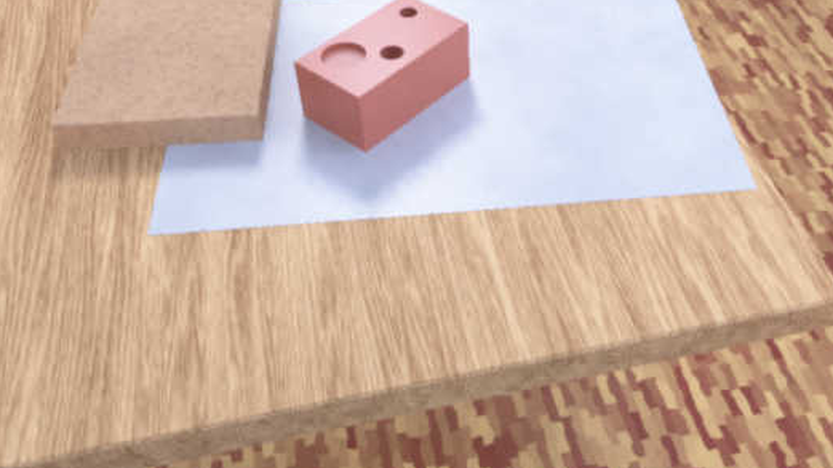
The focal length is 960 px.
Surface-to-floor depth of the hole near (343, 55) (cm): 0.5
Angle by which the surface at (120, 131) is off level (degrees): 89
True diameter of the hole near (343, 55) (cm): 3.3
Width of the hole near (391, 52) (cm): 1.8
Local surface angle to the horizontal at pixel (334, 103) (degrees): 90
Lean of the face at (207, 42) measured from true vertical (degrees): 90
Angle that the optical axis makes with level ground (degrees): 47
